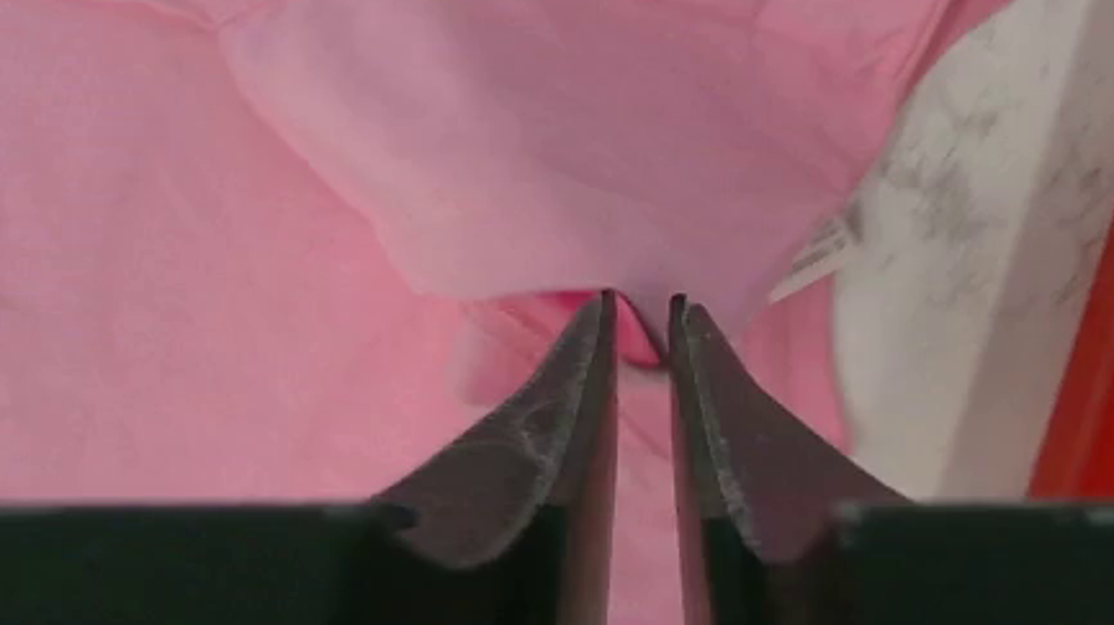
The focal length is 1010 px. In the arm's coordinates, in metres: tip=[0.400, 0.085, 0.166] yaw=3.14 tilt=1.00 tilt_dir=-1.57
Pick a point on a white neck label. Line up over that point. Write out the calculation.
White neck label: at (811, 261)
Going straight down, the gripper lands at: (651, 326)
Offset right in the image ≈ 0.049 m
Offset up in the image ≈ 0.019 m
Image right, in the arm's axes = (cos(yaw), sin(yaw)) = (cos(3.14), sin(3.14)) = (-1.000, 0.002)
Image up, in the arm's axes = (-sin(yaw), cos(yaw)) = (-0.002, -1.000)
Move = offset right · image right + offset up · image up = 0.049 · (-1.000, 0.002) + 0.019 · (-0.002, -1.000) = (-0.049, -0.019) m
New position = tip + move = (0.400, 0.085) + (-0.049, -0.019) = (0.351, 0.066) m
Length of the move = √((-0.049)² + (-0.019)²) = 0.053 m
Lined up already (within 0.02 m)? 0.053 ≥ 0.02, so no
